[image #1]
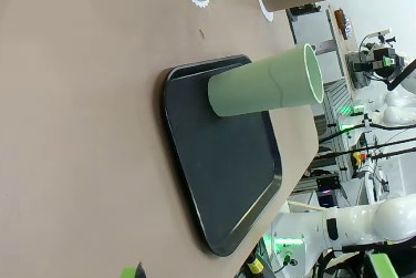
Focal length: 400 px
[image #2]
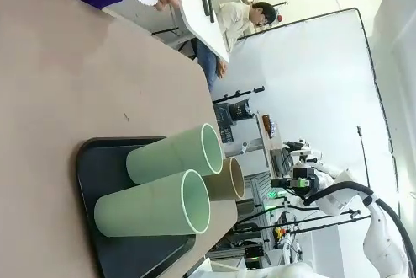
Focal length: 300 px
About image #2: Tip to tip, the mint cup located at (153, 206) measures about 168 mm.
